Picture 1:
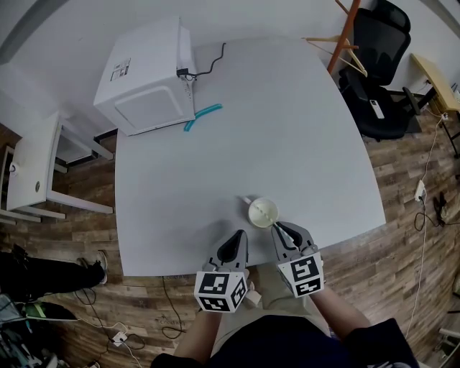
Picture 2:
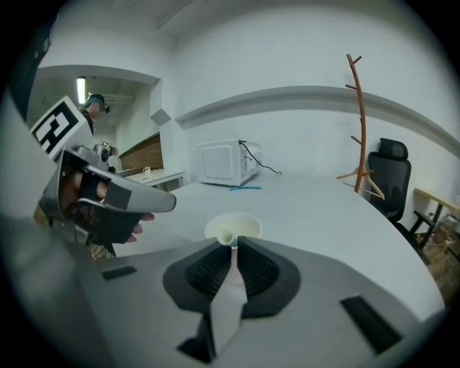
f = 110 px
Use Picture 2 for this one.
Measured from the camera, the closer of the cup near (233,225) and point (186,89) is the cup near (233,225).
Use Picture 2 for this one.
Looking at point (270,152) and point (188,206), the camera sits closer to point (188,206).
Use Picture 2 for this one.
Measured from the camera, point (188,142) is 56.9 inches away.
